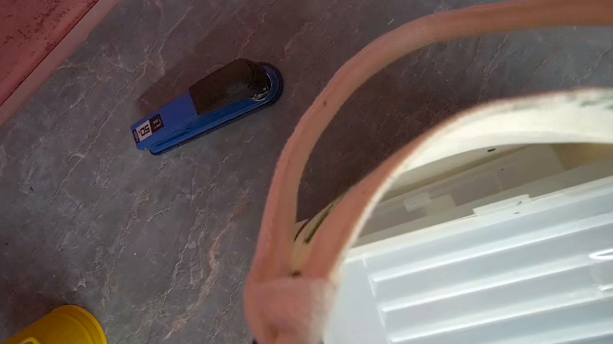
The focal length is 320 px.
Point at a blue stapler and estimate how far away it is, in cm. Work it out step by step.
Location: (207, 105)
Opposite edges: (132, 137), (278, 70)
Apparent size = sqrt((278 - 132)**2 + (137 - 70)**2) = 161 px
Actual size ~ 15.5 cm
Depth = focal length * actual size / apparent size = 320 * 15.5 / 161 = 30.8 cm
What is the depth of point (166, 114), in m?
0.299
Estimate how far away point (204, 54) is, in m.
0.338
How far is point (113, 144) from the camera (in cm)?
36.2
